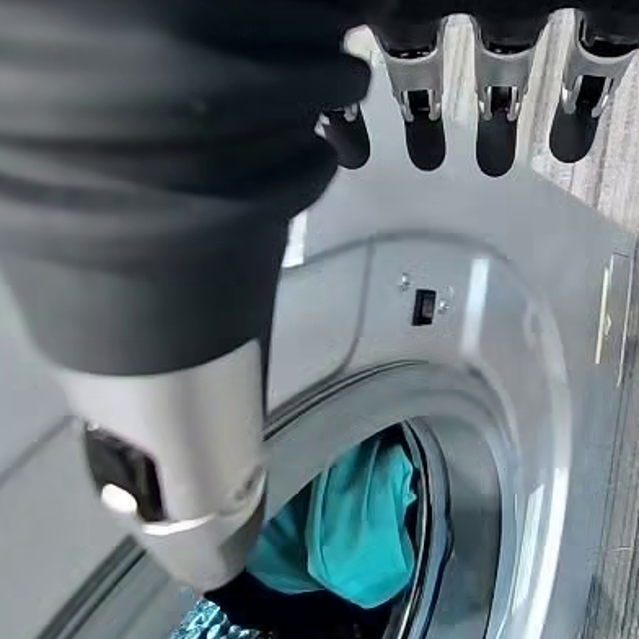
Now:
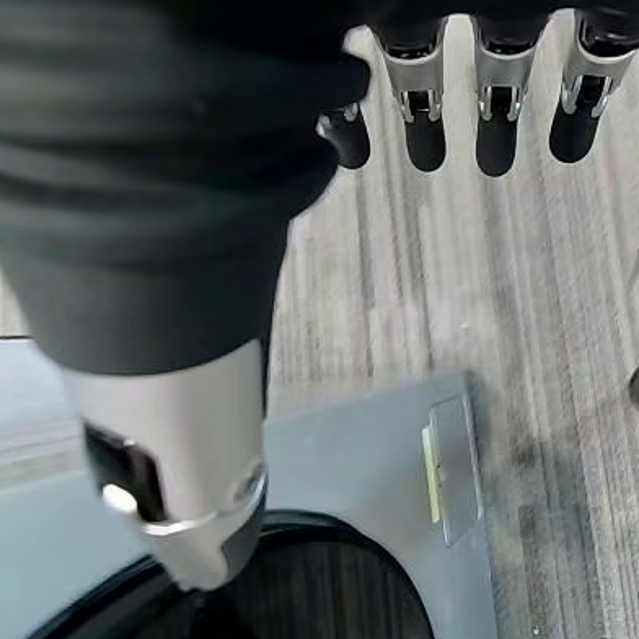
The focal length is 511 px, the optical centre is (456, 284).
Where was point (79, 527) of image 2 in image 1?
hidden
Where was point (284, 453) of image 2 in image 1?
[520, 214]
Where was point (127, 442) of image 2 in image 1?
on the gripper
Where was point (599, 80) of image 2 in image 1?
on the gripper
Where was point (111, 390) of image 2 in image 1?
on the gripper
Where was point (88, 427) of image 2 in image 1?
on the gripper
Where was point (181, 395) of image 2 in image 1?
on the gripper
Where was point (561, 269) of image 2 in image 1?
out of view
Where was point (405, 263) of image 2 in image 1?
hidden
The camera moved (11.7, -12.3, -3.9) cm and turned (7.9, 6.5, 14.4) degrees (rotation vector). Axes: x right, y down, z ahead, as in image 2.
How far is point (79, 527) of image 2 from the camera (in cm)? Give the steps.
Match in image 1: hidden, so can't triangulate
Depth ≈ 24.6 cm
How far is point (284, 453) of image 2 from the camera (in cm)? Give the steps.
Match in image 1: (520, 214)
Lens distortion: small
Without the rotation = (520, 214) rotated by (-7.9, -6.5, -14.4) degrees = (452, 278)
Parallax in y = 278 − 453 = -175 px
Pixels from centre = 278 − 284 = -6 px
Depth = (focal length × move down − pixels from centre × move ahead) ÷ parallax = (511 × (-12.3) − (-6) × (-3.9)) ÷ (-175) = (-6285.3 − 23.4) ÷ (-175) = -6308.7 ÷ (-175) = 36.0 cm
